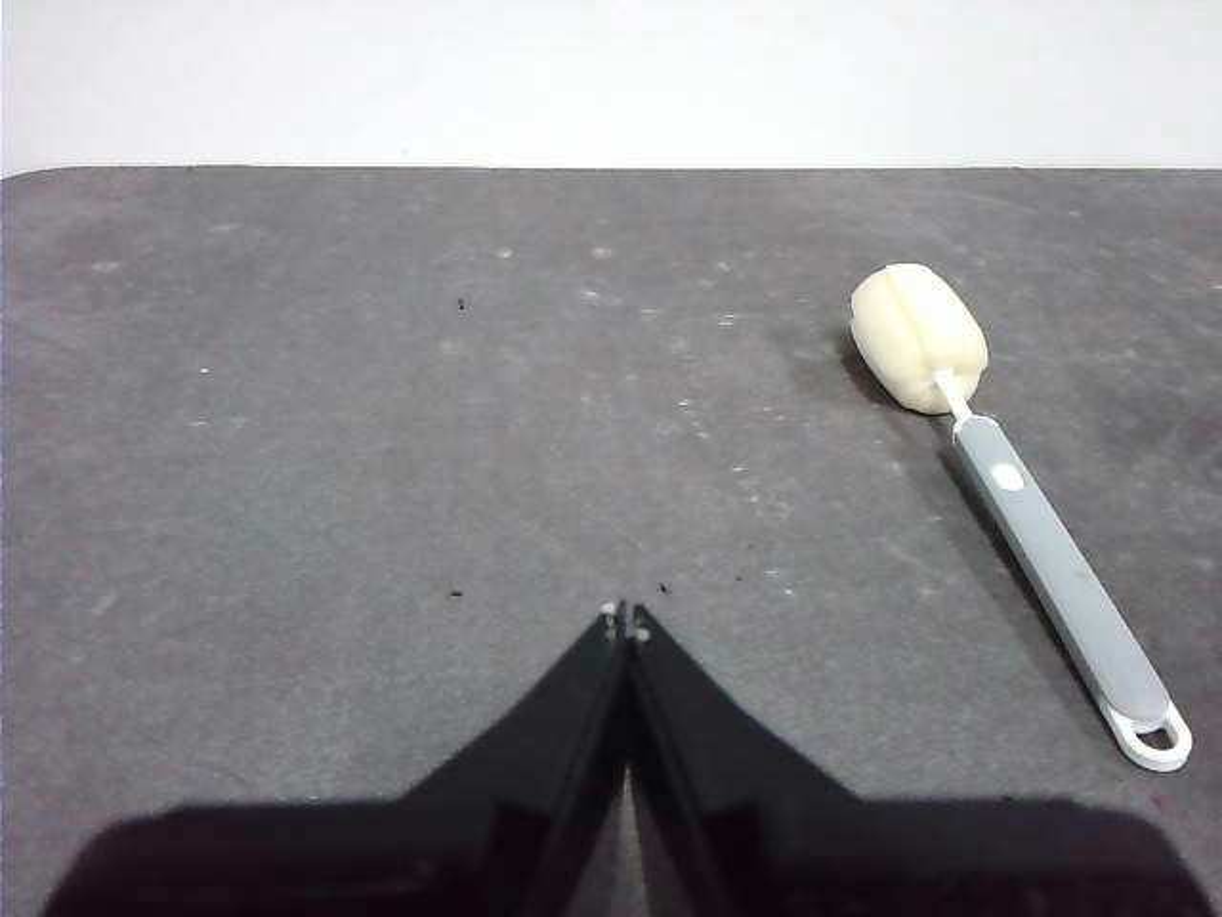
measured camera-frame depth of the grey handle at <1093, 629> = 28.2 centimeters.
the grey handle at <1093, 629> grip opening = 2.0 centimeters.
